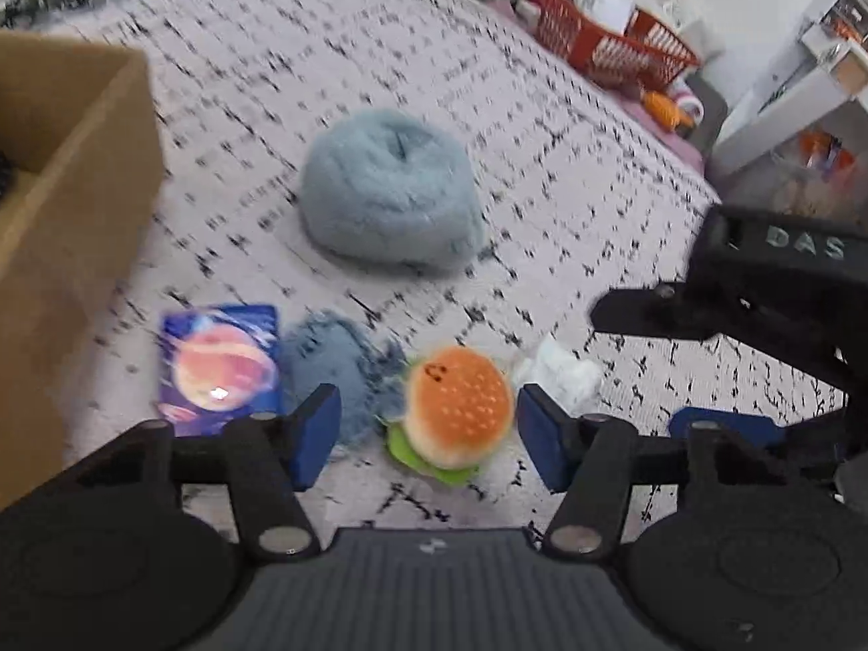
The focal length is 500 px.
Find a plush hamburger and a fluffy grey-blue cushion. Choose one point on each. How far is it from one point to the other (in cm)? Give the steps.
Plush hamburger: at (460, 410), depth ≈ 18.9 cm
Fluffy grey-blue cushion: at (386, 192), depth ≈ 21.1 cm
Offset across the image ≈ 9.3 cm
Depth offset = 21.1 - 18.9 = 2.2 cm
Total distance = √(offset across the image² + depth offset²) = √(9.3² + 2.2²) = 9.6 cm
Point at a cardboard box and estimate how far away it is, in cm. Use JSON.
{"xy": [3, 295], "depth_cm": 9.8}
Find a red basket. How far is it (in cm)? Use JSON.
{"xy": [649, 54], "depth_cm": 47.5}
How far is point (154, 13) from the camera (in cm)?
29.9
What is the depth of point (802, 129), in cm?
42.7
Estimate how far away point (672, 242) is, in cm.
35.9
